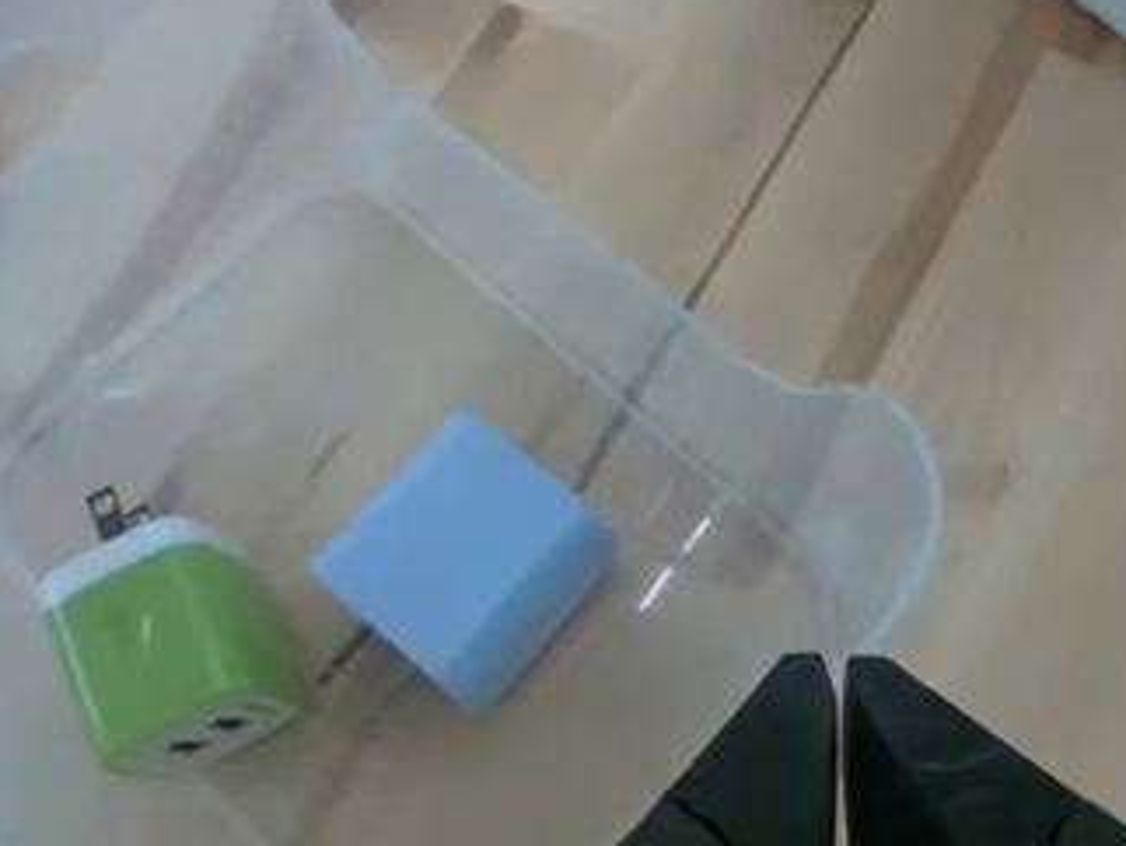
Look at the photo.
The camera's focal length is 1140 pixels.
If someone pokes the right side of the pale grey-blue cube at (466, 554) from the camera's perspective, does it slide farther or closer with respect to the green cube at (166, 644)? Closer.
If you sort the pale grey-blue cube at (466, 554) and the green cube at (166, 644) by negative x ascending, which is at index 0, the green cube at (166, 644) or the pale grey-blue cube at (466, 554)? The pale grey-blue cube.
